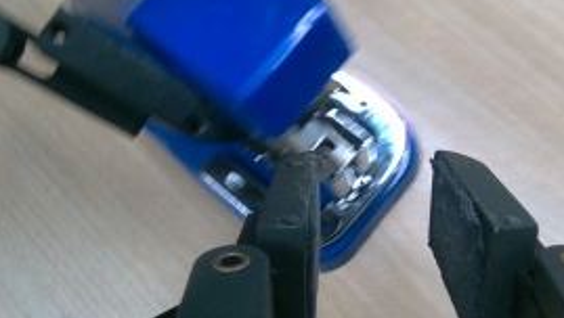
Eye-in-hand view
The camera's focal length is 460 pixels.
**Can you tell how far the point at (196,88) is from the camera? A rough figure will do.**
3in, roughly.

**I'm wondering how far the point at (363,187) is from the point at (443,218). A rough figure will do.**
Straight line: 2in.

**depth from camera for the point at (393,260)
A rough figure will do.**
The camera is 5in from the point at (393,260).

